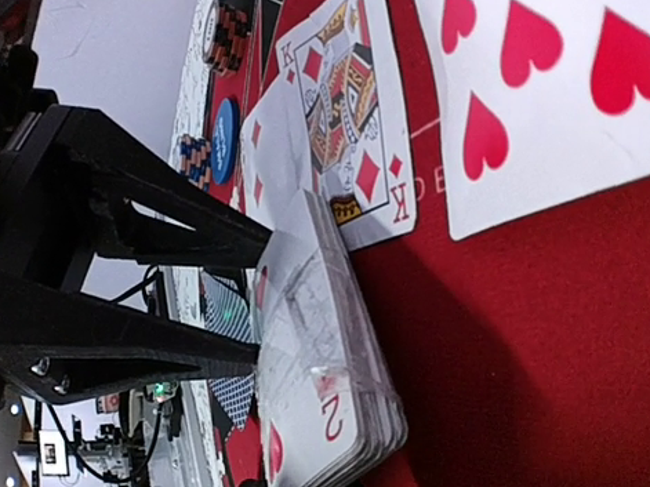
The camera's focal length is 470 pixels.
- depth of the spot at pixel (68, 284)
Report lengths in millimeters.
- 154 mm
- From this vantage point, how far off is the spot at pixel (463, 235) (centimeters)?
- 8.4 cm
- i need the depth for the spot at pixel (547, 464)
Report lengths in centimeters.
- 6.5 cm
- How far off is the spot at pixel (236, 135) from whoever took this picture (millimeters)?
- 237 mm
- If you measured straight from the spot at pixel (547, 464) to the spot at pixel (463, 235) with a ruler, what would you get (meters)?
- 0.043 m
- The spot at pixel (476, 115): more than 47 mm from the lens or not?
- yes
